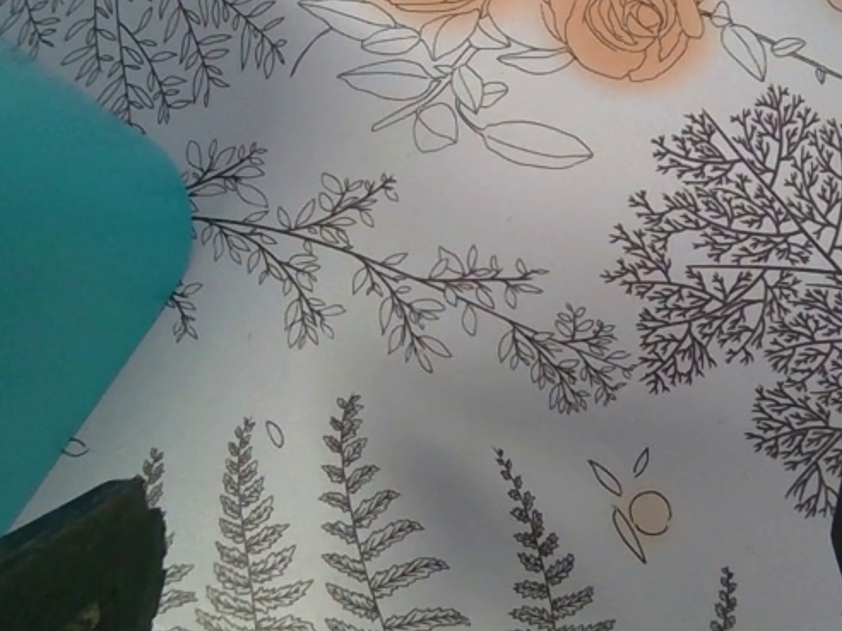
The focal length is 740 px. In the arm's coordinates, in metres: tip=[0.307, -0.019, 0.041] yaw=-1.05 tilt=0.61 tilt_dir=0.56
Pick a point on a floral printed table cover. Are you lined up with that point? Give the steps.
Floral printed table cover: at (693, 139)
Going straight down, the gripper lands at: (520, 484)
Gap right in the picture ≈ 0.031 m
Gap up in the picture ≈ 0.060 m
Picture right, in the arm's axes = (cos(yaw), sin(yaw)) = (cos(-1.05), sin(-1.05)) = (0.498, -0.867)
Picture up, in the arm's axes = (-sin(yaw), cos(yaw)) = (0.867, 0.498)
Move = gap right * picture right + gap up * picture up = 0.031 * (0.498, -0.867) + 0.060 * (0.867, 0.498) = (0.067, 0.003) m
New position = tip + move = (0.307, -0.019) + (0.067, 0.003) = (0.374, -0.016) m
Distance to move = sqrt(0.067^2 + 0.003^2) = 0.067 m
Lined up (within 0.02 m)? 0.067 >= 0.02, so no
